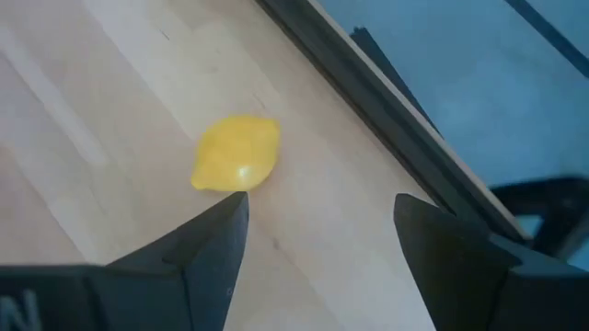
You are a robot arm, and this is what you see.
Where along the depth axis is the surface at x=201, y=205, counting from the camera? Tell me briefly.
I'd estimate 18.4cm.

For this image, determine the depth of the surface at x=446, y=172. Tell me briefly.
19.5cm or so.

Does the surface at x=22, y=188 fall at a range of less than 11cm from the camera? Yes or no?
No

Quick one: depth of the surface at x=340, y=115? Tell me briefly.
20.4cm or so.

What's the camera's distance to the surface at x=287, y=286? Tell me briefly.
Maybe 17.7cm.

